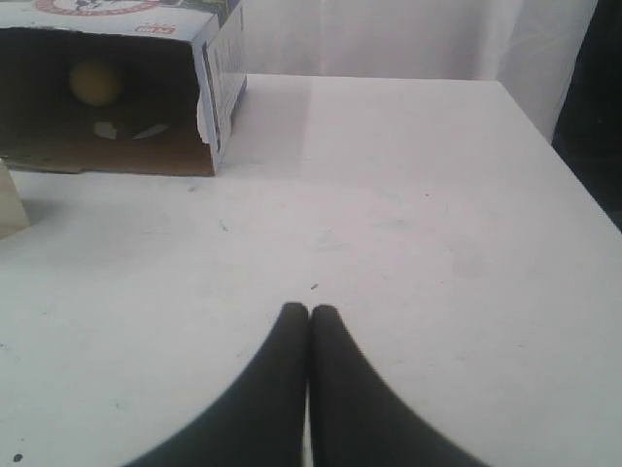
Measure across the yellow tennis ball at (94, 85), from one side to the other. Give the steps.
Actual size ≈ 5.1 cm
Opposite edges: (91, 104), (100, 61)
Apparent size = √((100 − 91)² + (104 − 61)²) = 44 px
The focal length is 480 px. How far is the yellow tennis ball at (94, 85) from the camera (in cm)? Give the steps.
Distance = focal length × actual size / apparent size = 480 × 5.1 / 44 = 55.6 cm
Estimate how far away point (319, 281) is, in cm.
35.3
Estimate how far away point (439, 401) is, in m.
0.277
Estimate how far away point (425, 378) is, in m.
0.289
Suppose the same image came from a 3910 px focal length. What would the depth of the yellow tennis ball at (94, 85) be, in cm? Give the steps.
Distance = focal length × actual size / apparent size = 3910 × 5.1 / 44 = 453.2 cm
